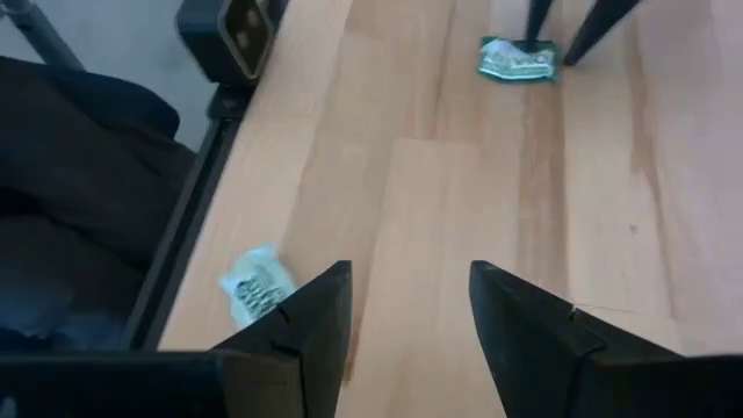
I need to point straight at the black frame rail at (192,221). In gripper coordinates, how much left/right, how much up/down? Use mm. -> left 111 mm; down 21 mm
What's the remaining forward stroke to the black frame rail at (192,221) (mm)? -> 94 mm
